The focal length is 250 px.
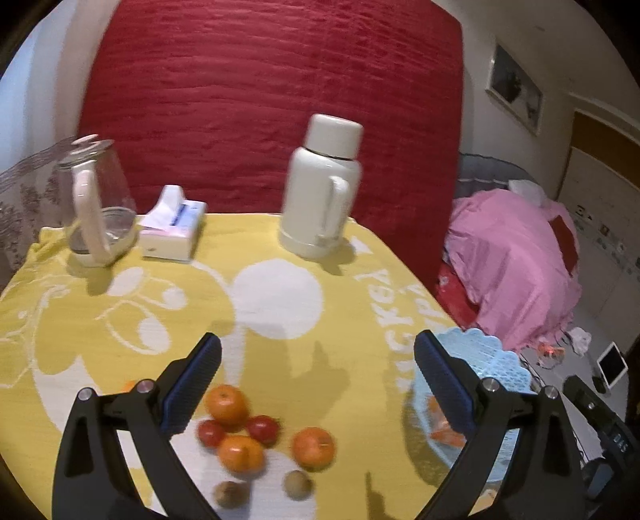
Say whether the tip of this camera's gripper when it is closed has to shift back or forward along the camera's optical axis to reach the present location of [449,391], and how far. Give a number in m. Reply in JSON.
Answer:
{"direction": "back", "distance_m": 0.058}

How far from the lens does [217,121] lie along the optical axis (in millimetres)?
711

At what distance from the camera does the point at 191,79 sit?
0.605m

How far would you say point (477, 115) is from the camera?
1333mm

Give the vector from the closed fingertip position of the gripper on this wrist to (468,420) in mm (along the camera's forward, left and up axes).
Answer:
(-74, -49, -16)

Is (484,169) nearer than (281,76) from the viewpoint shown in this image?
No

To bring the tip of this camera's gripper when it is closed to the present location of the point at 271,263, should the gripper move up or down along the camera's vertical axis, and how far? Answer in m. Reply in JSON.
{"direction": "up", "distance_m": 0.035}

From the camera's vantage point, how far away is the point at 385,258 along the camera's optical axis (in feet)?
1.665

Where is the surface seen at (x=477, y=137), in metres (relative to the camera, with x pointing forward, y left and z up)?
(1.432, -1.245, 0.986)

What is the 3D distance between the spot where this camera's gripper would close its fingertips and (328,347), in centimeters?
18.5

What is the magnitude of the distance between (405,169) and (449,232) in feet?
1.778

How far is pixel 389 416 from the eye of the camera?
0.763 ft

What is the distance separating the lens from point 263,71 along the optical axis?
26.78 inches

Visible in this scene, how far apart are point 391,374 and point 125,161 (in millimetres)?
1018

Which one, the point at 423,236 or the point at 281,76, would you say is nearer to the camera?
the point at 281,76

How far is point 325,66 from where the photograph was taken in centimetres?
73.5

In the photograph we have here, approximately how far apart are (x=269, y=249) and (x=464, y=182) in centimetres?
143.4

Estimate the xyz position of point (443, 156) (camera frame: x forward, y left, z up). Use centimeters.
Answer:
(103.0, -62.8, 53.8)

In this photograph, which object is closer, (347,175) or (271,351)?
(271,351)

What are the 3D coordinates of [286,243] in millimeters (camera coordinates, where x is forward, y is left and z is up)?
(452, 58, 38)

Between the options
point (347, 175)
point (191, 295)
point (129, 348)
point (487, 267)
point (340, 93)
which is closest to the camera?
point (129, 348)

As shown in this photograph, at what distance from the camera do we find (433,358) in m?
0.091

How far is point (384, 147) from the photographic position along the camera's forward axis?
0.933 metres

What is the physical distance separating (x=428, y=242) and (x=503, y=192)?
2.533 ft

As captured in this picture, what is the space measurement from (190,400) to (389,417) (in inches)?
9.39

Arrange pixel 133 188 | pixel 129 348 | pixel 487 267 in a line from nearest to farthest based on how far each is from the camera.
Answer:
pixel 129 348 < pixel 133 188 < pixel 487 267

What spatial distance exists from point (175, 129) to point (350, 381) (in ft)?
2.997
